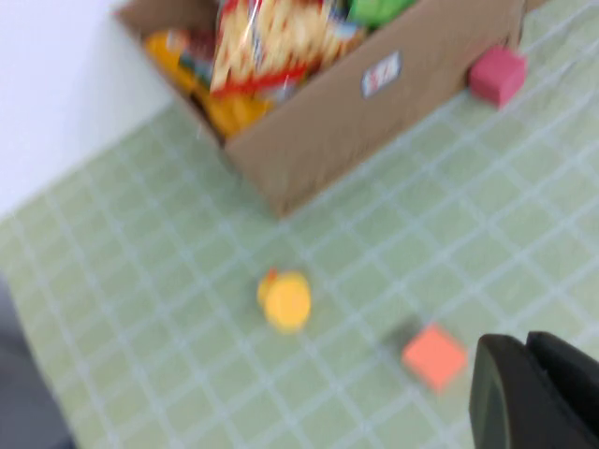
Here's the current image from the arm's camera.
The point at [137, 379] is how far from the camera? Report lengths in cm. 51.2 centimeters or so.
What's the camera depth reading for the orange cube at [432, 355]? Report lengths in cm. That's 43.1 centimeters.
Depth to the point at [467, 129], please. Report lengths in cm. That's 53.2 centimeters.
Is the point at [94, 269] farther from the camera than the point at [257, 428], or is it the other way around? The point at [94, 269] is farther.
How much distance separates the camera from the point at [504, 218]? Report lengths in cm. 49.0 centimeters or so.
Measure how far the orange cube at [432, 355] and the point at [485, 239] are from each other. Report lengths in cm. About 11.9 centimeters apart.
